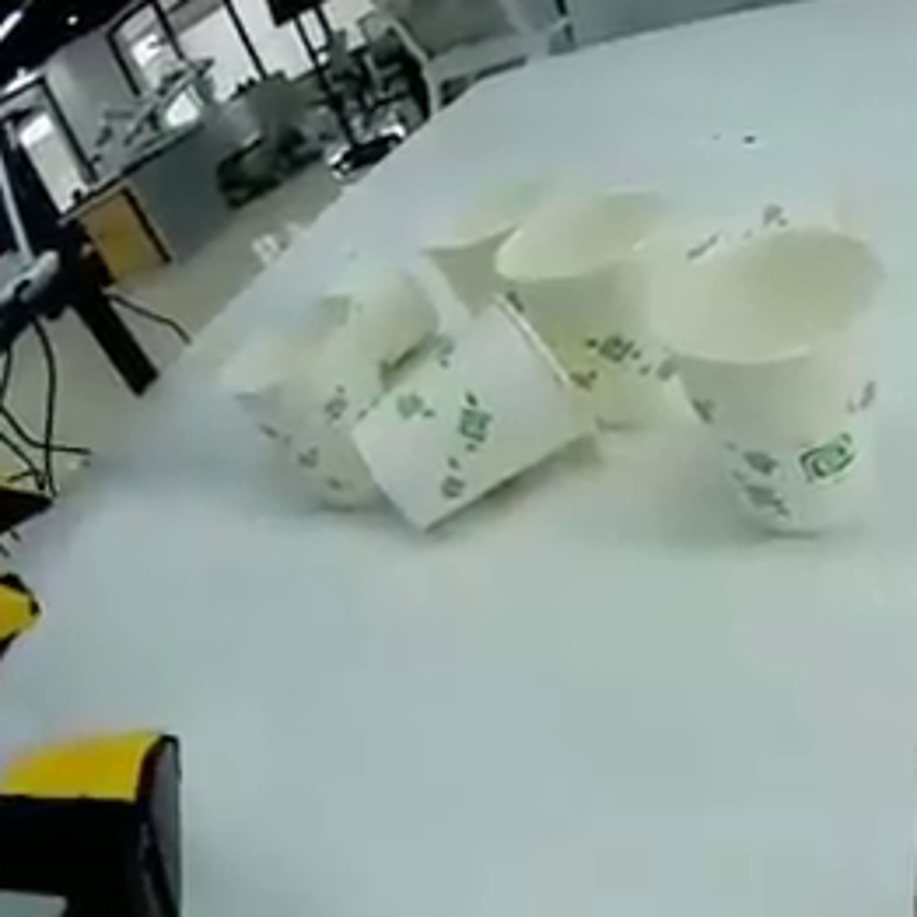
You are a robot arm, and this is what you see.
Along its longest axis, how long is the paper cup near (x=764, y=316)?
about 9.9 centimetres
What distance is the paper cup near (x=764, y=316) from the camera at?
about 22.8 centimetres
